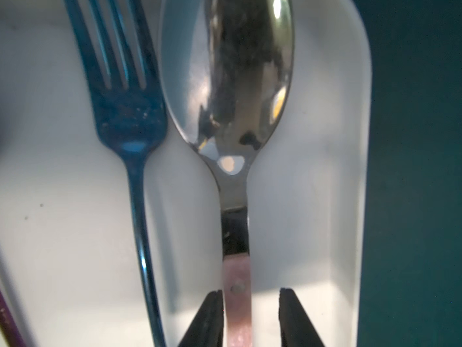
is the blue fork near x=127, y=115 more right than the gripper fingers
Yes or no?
No.
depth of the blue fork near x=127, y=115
About 7.8 cm.
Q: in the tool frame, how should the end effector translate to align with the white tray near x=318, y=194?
Right by 3.1 cm, then up by 3.0 cm.
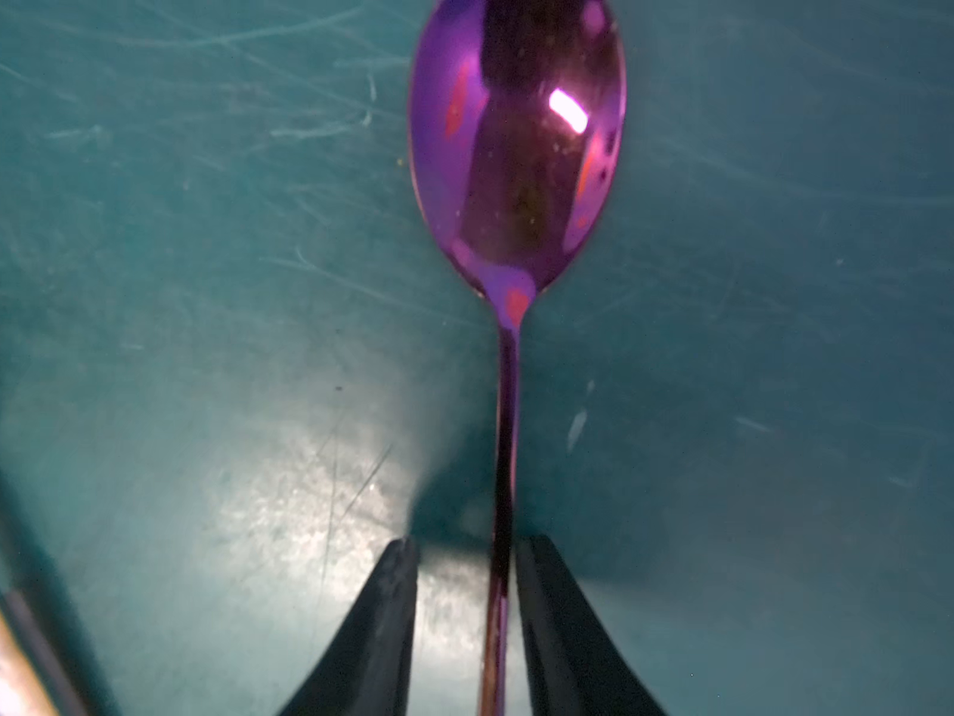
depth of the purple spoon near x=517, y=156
About 7.8 cm.
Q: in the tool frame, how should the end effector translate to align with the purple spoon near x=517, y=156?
Right by 0.6 cm, then up by 8.3 cm.
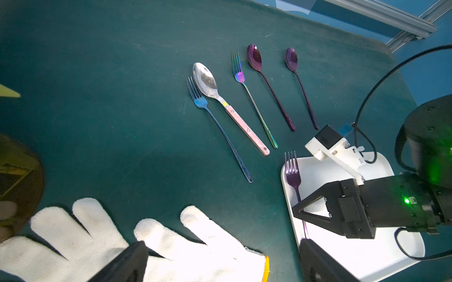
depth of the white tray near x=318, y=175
About 31.8 cm.
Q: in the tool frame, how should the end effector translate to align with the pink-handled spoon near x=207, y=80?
Left by 2.9 cm, then up by 6.3 cm.
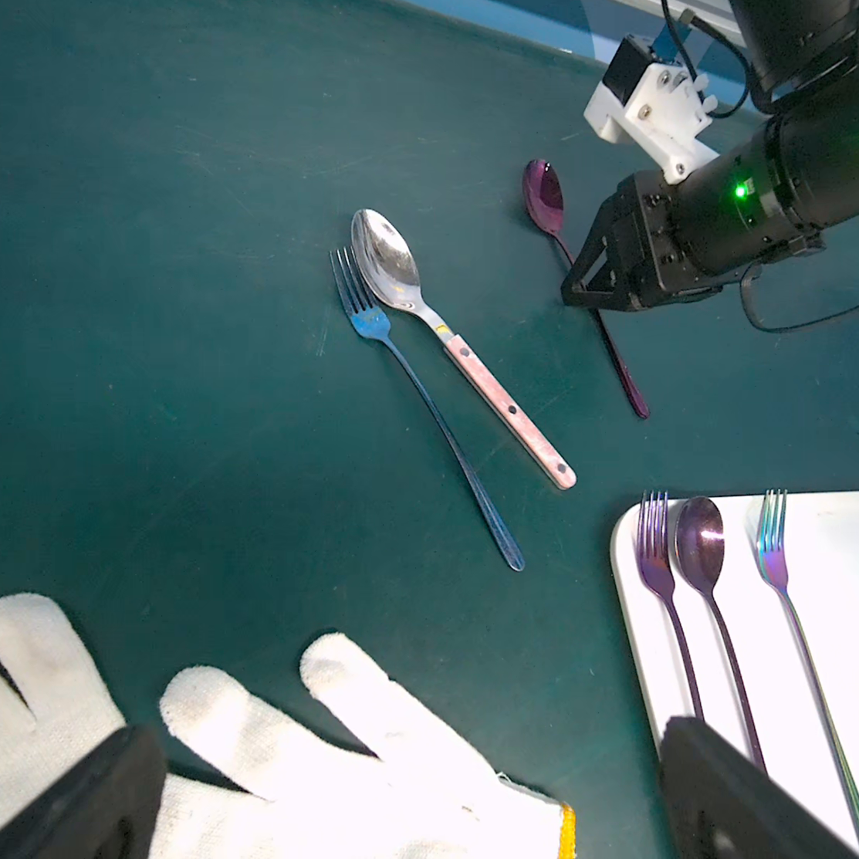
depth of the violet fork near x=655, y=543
About 31.5 cm.
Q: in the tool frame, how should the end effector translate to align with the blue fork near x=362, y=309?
Left by 3.1 cm, then up by 0.1 cm.
